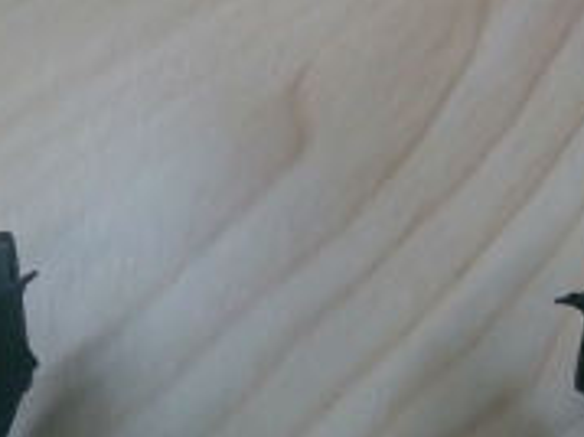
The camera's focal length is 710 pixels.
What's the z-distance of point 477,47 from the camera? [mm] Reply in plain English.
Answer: From the viewpoint of this photo, point 477,47 is 141 millimeters away.
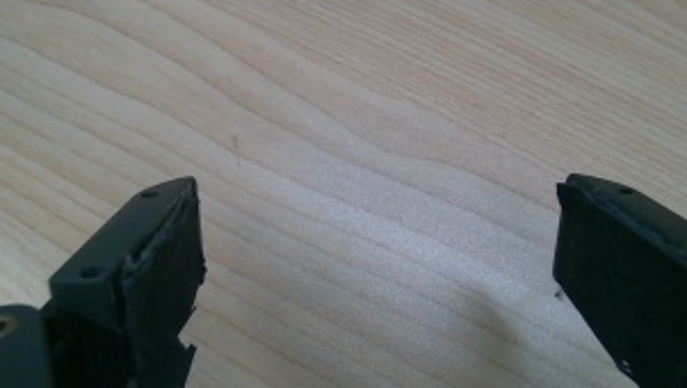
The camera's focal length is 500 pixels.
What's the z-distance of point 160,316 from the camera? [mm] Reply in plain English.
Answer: From the viewpoint of this photo, point 160,316 is 74 millimeters away.
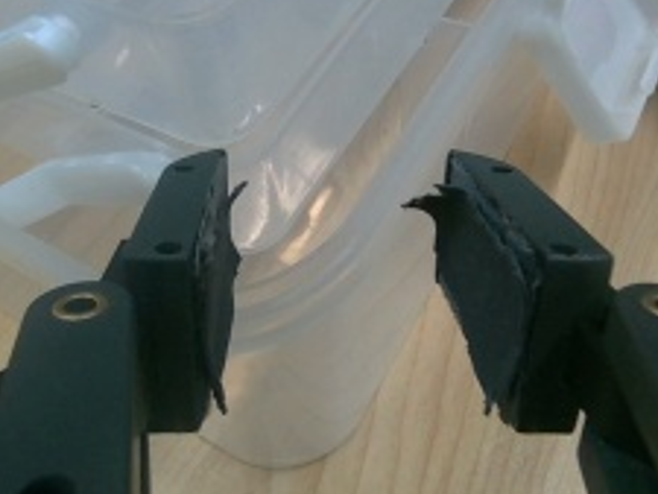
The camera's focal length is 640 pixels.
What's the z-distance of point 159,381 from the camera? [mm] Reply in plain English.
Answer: From the viewpoint of this photo, point 159,381 is 80 millimeters away.
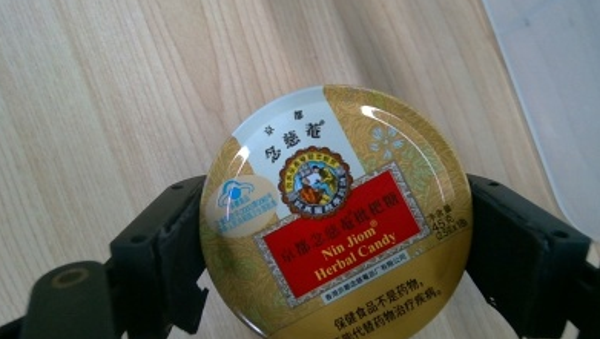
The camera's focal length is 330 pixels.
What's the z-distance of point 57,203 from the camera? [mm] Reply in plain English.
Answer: From the viewpoint of this photo, point 57,203 is 115 millimeters away.
